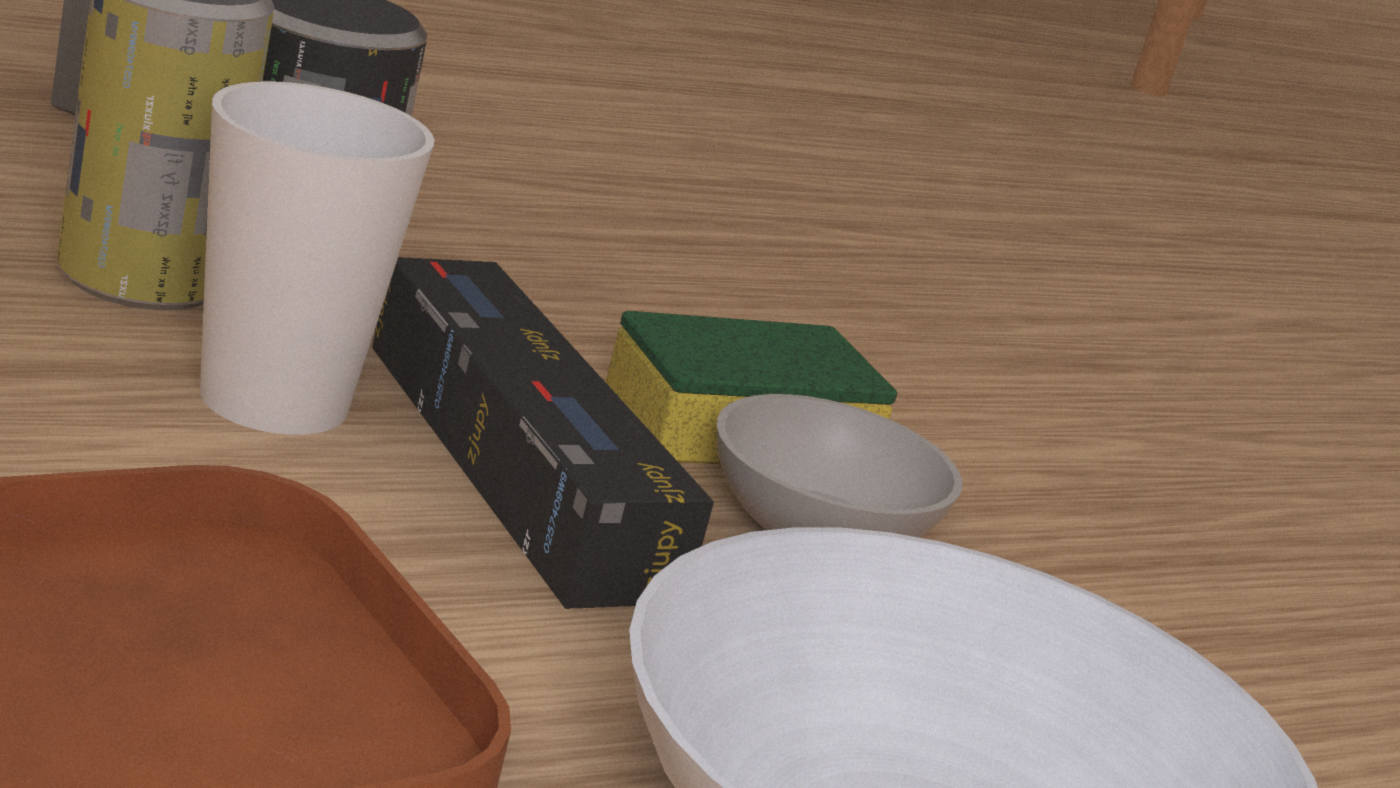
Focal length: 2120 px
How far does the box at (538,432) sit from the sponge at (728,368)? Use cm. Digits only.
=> 12.3
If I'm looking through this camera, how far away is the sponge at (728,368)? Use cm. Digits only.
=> 80.3
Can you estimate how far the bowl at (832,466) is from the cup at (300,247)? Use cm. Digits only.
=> 22.1
